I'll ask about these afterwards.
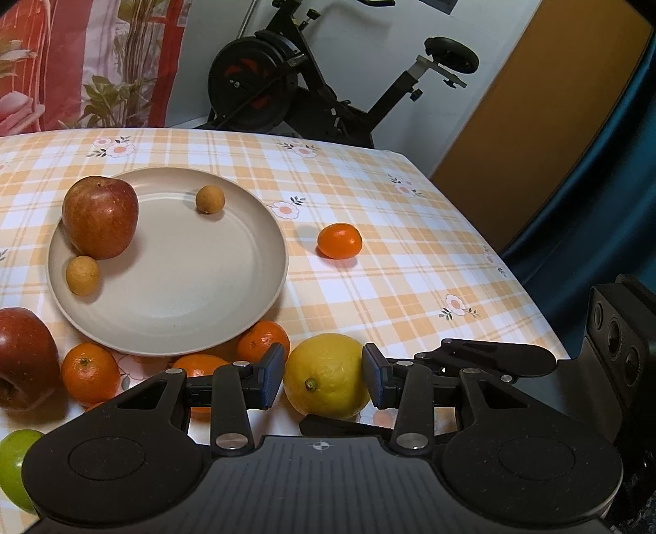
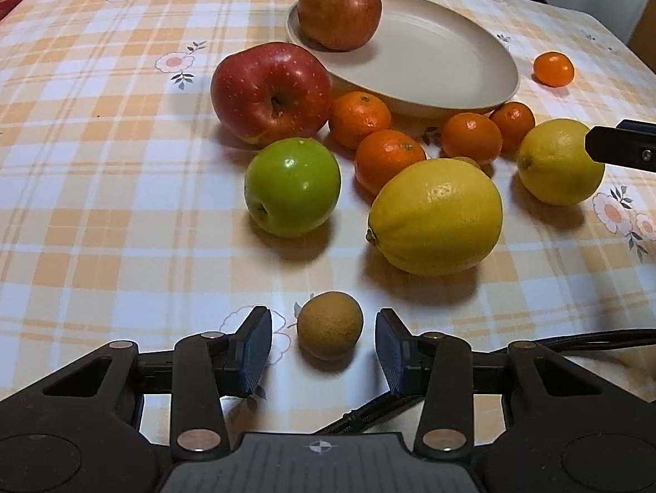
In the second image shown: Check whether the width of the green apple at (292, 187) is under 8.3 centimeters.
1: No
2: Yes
2
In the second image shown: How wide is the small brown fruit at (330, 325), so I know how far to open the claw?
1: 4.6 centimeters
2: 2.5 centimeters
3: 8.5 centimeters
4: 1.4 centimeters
2
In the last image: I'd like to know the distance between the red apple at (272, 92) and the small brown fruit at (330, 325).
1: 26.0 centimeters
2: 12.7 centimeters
2
